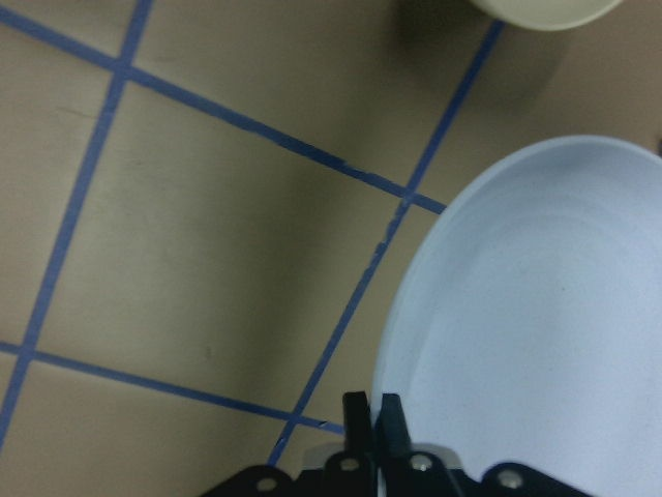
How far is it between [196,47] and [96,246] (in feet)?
0.551

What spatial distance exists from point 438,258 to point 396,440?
84mm

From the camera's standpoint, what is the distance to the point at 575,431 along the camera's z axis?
0.218 m

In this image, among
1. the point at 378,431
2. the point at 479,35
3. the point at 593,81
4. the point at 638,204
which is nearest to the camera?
the point at 378,431

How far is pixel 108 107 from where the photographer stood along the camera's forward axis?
0.343m

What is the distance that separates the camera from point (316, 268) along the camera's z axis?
16.15 inches

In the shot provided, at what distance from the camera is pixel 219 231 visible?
15.15 inches

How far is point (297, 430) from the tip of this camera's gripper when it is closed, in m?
0.317

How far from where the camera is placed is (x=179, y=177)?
1.204ft

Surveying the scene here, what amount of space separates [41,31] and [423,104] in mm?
279

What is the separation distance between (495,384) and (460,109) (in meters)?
0.257

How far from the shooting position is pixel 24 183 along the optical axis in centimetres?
34.7

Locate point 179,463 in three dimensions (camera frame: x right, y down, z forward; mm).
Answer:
(-141, 194, 438)

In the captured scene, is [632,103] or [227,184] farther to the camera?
[632,103]

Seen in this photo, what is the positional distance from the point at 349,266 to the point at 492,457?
22.7cm

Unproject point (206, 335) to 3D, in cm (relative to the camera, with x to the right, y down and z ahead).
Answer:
(-10.8, 7.3, 40.8)

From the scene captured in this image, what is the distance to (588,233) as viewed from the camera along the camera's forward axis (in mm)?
207

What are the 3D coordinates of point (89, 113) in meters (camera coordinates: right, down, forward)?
(-0.174, -0.098, 0.342)

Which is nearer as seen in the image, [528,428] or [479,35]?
[528,428]

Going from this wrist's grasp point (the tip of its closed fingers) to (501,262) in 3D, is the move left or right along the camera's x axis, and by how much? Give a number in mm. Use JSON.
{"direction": "right", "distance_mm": 59}

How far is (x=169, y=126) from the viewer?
0.355 metres

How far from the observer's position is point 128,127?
350 millimetres

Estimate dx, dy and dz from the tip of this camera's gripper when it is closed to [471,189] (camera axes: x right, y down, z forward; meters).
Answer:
(0.040, -0.081, 0.023)

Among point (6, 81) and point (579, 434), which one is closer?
point (579, 434)

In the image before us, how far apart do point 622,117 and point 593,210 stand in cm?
28.4

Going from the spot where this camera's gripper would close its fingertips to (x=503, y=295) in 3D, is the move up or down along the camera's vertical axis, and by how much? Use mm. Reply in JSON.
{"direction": "up", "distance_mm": 38}

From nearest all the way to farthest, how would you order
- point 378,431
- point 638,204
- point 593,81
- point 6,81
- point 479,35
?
point 378,431
point 638,204
point 6,81
point 479,35
point 593,81
